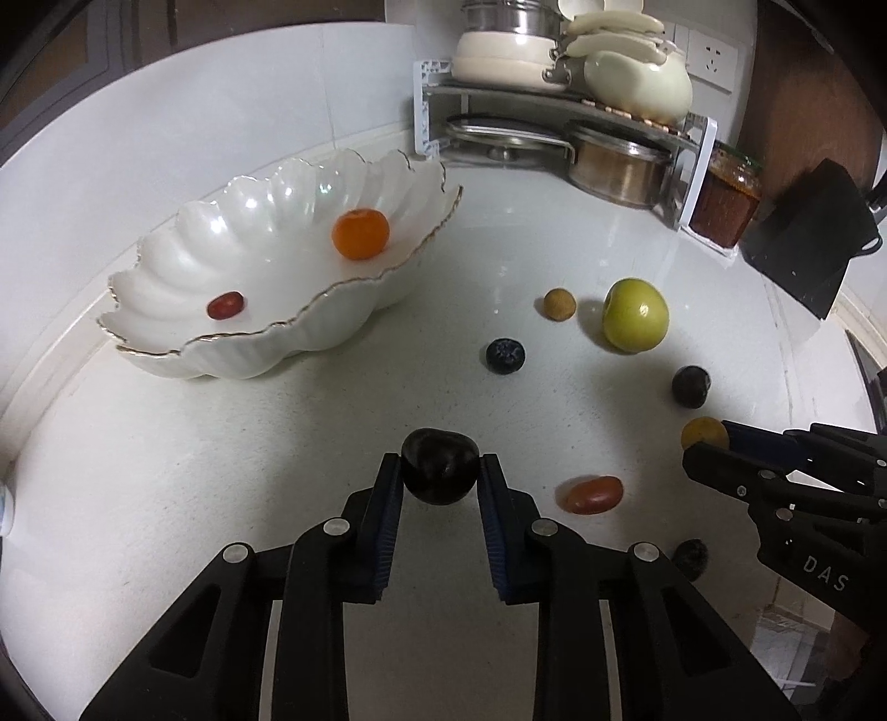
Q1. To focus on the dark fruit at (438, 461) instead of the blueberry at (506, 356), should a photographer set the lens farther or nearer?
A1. Nearer

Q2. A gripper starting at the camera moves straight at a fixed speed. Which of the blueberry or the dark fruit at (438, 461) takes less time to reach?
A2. The dark fruit

